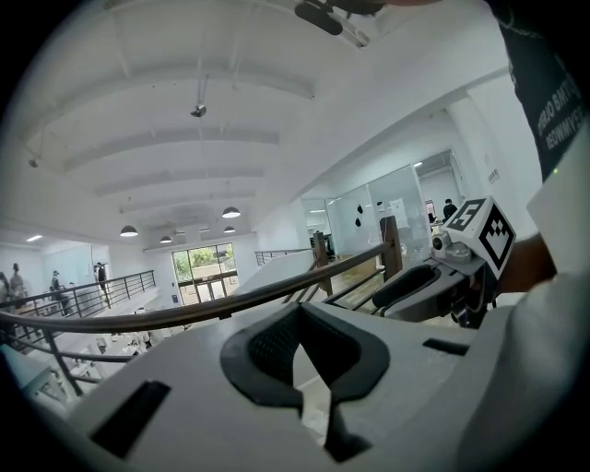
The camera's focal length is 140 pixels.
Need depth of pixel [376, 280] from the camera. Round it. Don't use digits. Two hundred ninety-eight centimetres
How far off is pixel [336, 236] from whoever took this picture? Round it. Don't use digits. Four hundred sixty-six centimetres
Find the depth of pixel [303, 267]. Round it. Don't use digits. Two hundred fifty-nine centimetres
